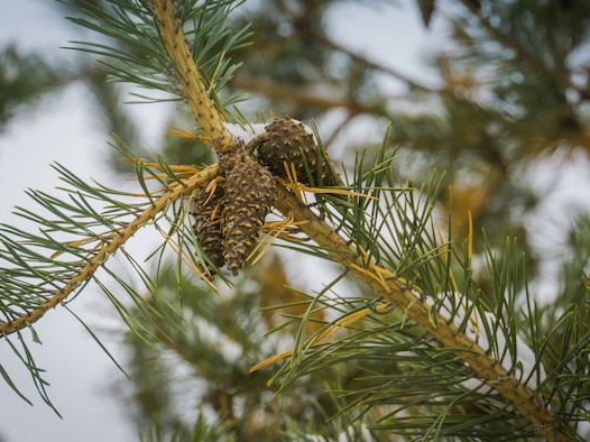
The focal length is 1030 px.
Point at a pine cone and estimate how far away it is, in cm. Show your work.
Location: (243, 202)
Opposite edges: (236, 274), (240, 140)
Size in pixels = √((240 - 236)² + (274 - 140)²) = 134 px
Real size ≈ 4.7 cm
Distance = focal length · real size / size in pixels = 1030 · 4.7 / 134 = 36.1 cm
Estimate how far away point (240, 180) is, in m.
0.364
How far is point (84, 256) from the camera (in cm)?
36.5
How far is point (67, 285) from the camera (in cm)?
36.3
